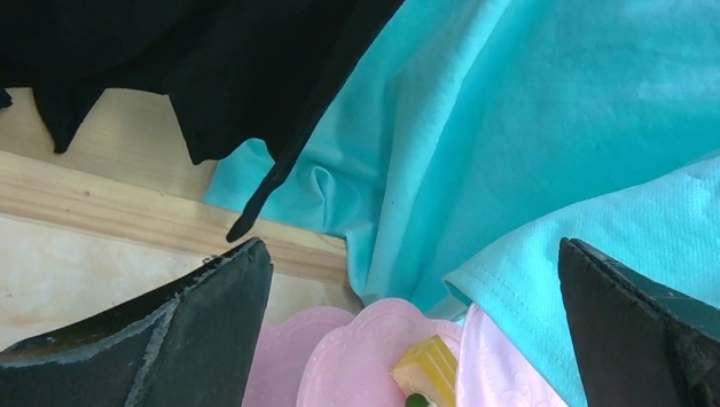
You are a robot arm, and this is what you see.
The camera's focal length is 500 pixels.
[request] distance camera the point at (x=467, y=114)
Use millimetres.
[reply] about 369mm
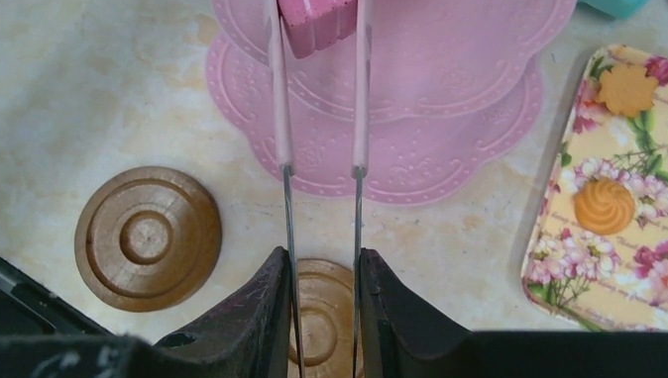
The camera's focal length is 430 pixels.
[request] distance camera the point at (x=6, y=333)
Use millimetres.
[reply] about 314mm
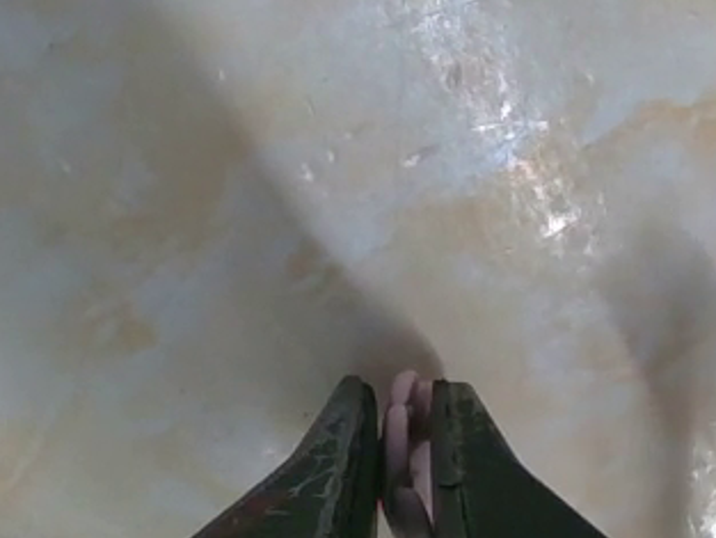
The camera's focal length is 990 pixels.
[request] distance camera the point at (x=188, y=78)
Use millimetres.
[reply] about 132mm
